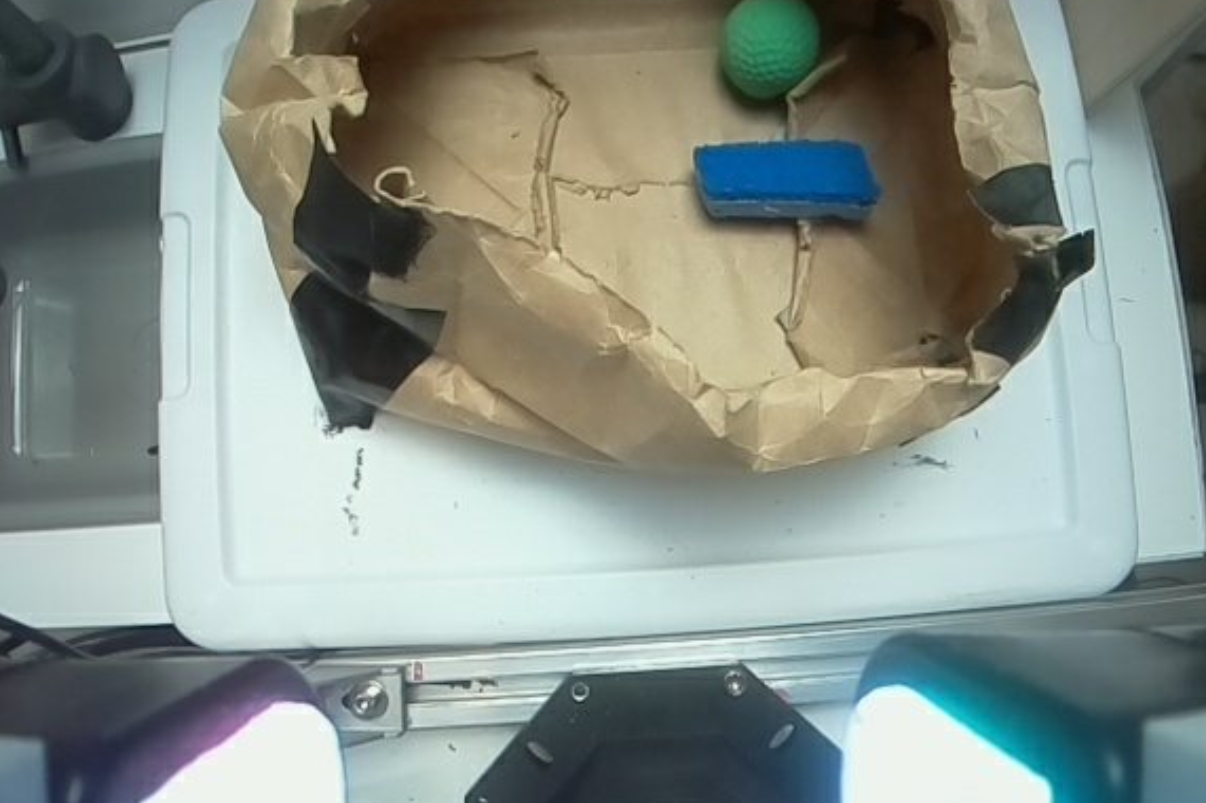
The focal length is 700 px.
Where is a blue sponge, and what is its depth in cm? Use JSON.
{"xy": [786, 180], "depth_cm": 28.5}
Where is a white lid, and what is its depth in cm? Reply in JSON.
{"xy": [628, 529], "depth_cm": 29.6}
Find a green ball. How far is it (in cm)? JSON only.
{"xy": [769, 43], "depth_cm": 28.5}
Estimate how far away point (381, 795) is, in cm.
28.9
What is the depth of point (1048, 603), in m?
0.294
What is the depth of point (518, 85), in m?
0.309
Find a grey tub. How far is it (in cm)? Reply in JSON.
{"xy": [36, 339], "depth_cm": 31.1}
